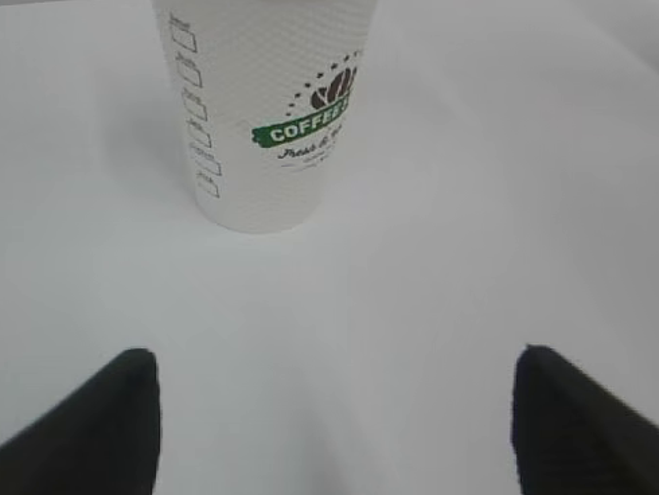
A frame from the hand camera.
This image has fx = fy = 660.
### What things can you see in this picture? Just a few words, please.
White coffee cup, white surface, two dark gripper fingers

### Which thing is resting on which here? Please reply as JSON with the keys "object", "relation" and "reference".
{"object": "white coffee cup", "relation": "on", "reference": "white surface"}

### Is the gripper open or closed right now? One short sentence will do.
The gripper is open.

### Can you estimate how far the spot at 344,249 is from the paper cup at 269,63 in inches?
~3.7 in.

